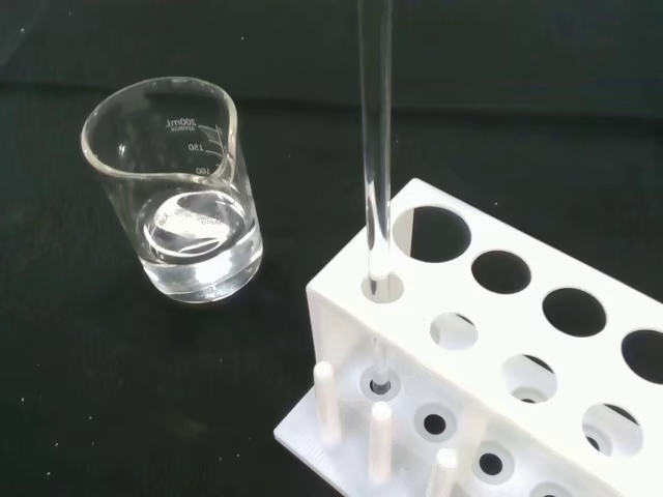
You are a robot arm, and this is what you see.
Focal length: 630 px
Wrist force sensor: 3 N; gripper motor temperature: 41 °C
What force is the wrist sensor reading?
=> The wrist force sensor reads 3 N.
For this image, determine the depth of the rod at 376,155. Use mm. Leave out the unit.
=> 189
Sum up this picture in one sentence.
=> A glass beaker holding some clear liquid sits beside a white rack with a thin clear glass rod standing in it, all on a dark surface.
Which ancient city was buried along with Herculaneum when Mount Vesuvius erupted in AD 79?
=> Pompeii
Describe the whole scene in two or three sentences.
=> On a dark, black surface, a clear glass beaker with white markings stands on the left and holds a little clear liquid. On the right is a white rack with round holes and a row of pegs. A thin, clear glass rod stands in one of the holes nearest the beaker.
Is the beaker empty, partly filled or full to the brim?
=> The beaker is partly filled.
